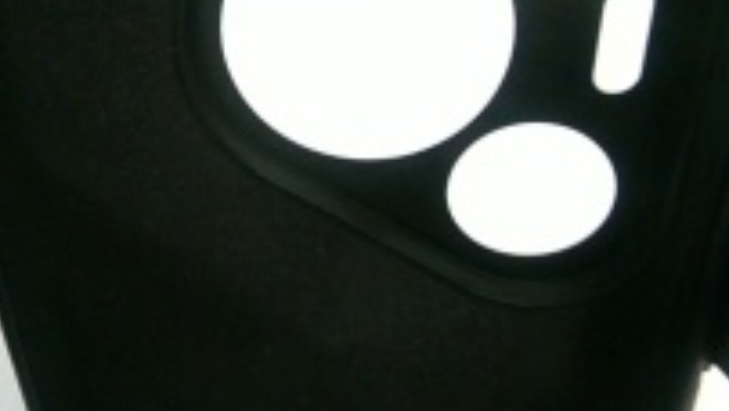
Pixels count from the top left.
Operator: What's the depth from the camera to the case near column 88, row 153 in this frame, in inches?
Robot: Close to 2.5 in.
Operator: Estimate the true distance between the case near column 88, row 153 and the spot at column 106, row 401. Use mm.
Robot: My estimate is 29 mm.
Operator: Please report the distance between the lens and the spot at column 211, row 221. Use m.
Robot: Somewhere near 0.068 m.
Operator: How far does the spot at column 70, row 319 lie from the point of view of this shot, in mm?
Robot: The depth is 73 mm.
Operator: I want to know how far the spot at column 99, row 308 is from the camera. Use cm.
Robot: Somewhere near 7.3 cm.
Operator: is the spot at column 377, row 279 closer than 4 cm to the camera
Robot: No.
